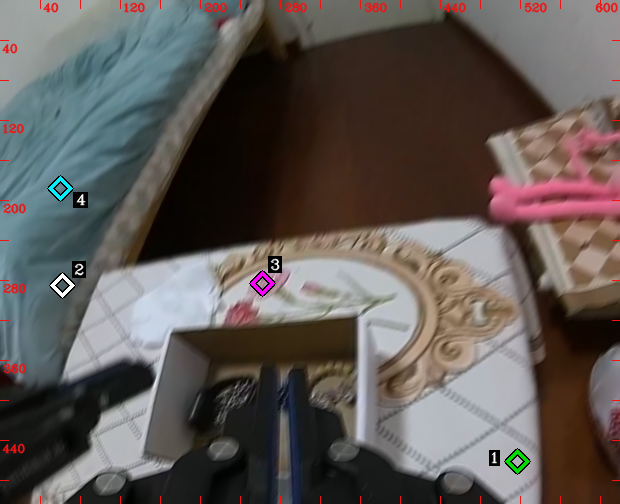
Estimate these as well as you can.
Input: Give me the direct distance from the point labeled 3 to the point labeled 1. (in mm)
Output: 315 millimetres
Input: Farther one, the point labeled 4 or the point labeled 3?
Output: the point labeled 4
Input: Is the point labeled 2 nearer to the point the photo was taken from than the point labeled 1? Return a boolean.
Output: false
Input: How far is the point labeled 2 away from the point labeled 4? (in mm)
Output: 179 millimetres
